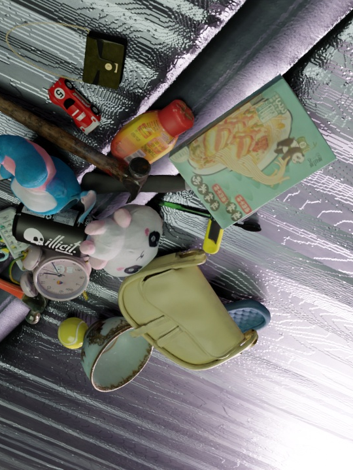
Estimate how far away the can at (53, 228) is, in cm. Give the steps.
Opposite edges: (13, 220), (84, 240)
Actual size ≈ 13.2 cm
Size in the image = sqrt((84 - 13)^2 + (240 - 220)^2) = 74 px
Focal length ≈ 600 px
Distance = focal length * actual size / size in the image = 600 * 13.2 / 74 = 107.0 cm
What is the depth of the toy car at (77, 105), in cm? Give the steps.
Opposite edges: (53, 84), (96, 127)
Actual size ≈ 9.5 cm
Size in the image = sqrt((96 - 53)^2 + (127 - 84)^2) = 61 px
Distance = focal length * actual size / size in the image = 600 * 9.5 / 61 = 93.4 cm
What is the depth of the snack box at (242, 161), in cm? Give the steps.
Opposite edges: (185, 186), (304, 107)
Actual size ≈ 20.7 cm
Size in the image = sqrt((304 - 185)^2 + (186 - 107)^2) = 143 px
Distance = focal length * actual size / size in the image = 600 * 20.7 / 143 = 86.9 cm
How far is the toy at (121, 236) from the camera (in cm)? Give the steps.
Opposite edges: (81, 242), (159, 242)
Actual size ≈ 13.0 cm
Size in the image = 159 - 81 = 78 px
Distance = focal length * actual size / size in the image = 600 * 13.0 / 78 = 100.0 cm
